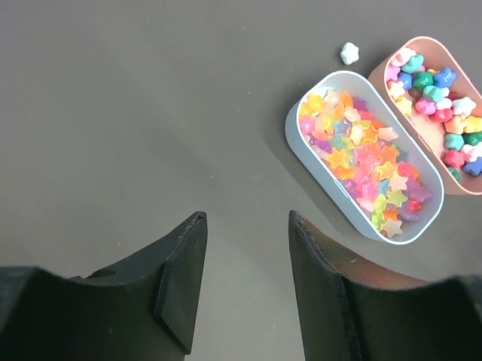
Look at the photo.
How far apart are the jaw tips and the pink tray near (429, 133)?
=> approx. 32.3cm
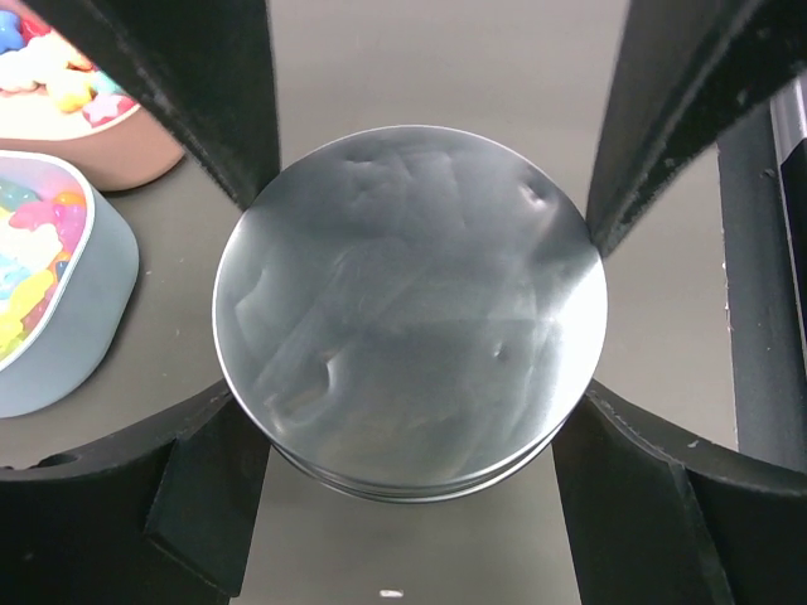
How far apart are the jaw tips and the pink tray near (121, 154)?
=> approx. 17.1cm
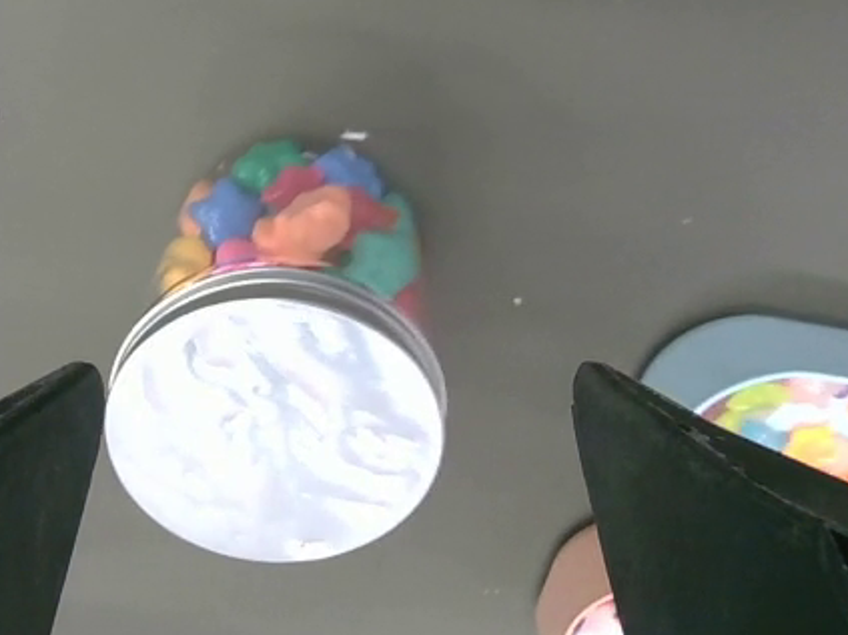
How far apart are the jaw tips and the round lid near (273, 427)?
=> approx. 4.7cm
